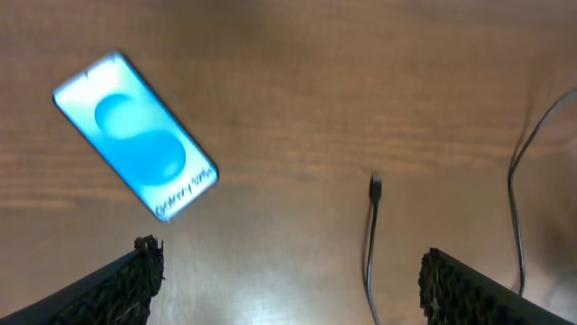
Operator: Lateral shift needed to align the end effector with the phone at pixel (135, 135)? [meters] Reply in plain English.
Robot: Approximately 0.152m left.
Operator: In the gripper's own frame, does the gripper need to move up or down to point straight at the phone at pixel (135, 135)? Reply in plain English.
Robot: The gripper should go down.
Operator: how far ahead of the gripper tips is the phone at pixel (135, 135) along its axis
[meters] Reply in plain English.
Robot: Close to 0.198m.
